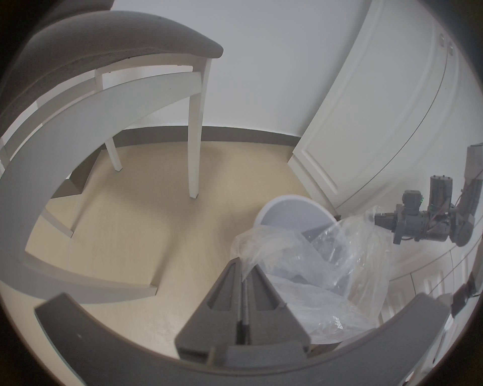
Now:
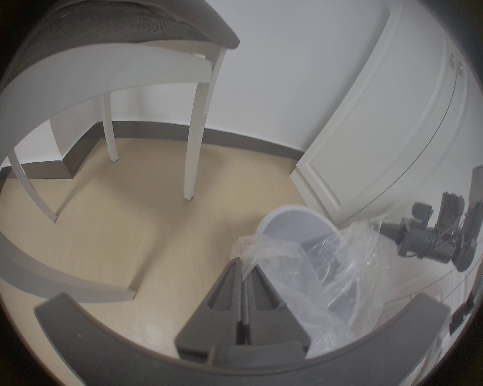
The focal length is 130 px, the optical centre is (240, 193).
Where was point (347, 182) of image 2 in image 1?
[342, 166]
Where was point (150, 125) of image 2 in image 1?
[147, 131]
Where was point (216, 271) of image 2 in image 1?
[227, 259]
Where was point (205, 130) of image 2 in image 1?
[203, 128]
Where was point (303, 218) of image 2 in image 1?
[298, 205]
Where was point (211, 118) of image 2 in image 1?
[207, 116]
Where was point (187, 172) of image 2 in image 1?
[190, 173]
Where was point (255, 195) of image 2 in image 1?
[256, 186]
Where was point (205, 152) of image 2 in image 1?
[205, 149]
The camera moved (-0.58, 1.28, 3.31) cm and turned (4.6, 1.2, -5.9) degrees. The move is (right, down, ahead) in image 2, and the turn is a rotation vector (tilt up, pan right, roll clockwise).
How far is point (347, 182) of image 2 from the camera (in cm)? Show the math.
In image 1: (342, 166)
Lens distortion: too large to triangulate
Estimated depth ≈ 44.2 cm
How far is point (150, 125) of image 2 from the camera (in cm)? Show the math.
In image 1: (147, 131)
Lens distortion: too large to triangulate
Estimated depth ≈ 49.4 cm
